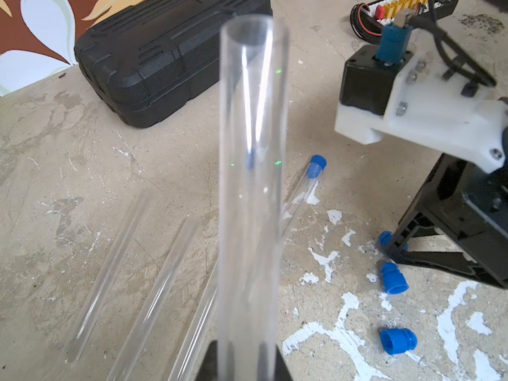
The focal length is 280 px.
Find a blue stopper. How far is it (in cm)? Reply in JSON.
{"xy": [400, 341], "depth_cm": 19.4}
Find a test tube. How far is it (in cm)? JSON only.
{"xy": [94, 302], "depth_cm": 23.8}
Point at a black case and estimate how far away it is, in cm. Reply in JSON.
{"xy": [149, 53], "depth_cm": 30.5}
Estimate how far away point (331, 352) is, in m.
0.206
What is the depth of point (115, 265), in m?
0.254
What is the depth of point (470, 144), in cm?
13.8
